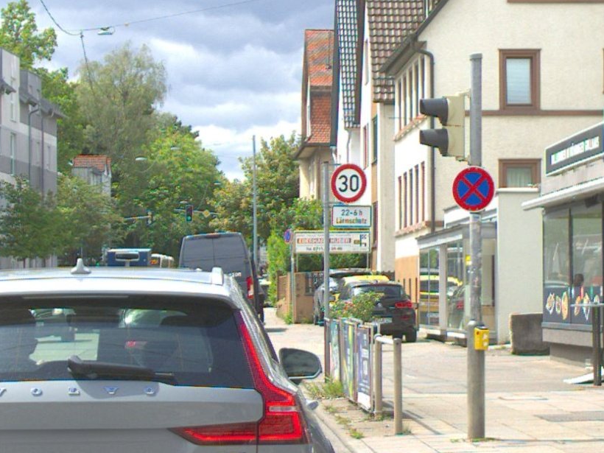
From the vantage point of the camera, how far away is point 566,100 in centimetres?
6643

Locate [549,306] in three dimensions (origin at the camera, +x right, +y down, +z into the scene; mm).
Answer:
(4954, 1591, 50875)

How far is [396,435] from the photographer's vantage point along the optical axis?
23.8 m

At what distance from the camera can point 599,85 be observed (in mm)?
66480

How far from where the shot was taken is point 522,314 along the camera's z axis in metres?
51.0

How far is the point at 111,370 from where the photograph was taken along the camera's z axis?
998cm

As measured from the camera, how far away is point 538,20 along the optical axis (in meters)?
66.5

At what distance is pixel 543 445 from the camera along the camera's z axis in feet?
72.3

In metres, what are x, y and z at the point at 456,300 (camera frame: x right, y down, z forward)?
(3.59, 1.70, 58.77)

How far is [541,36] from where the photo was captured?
66458 mm

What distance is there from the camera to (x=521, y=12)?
66461 mm
